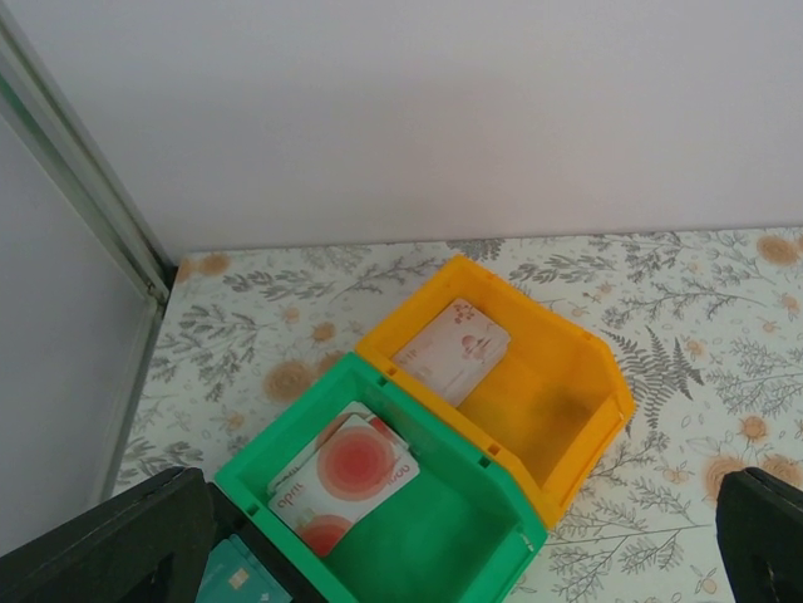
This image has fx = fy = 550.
Which way should the gripper drift, right or left, to steer clear of the orange bin at (548, 403)?
Answer: left
After a pan to centre the orange bin at (548, 403) that stops halfway, on which side of centre does the orange bin at (548, 403) remain, left or right?
Answer: right
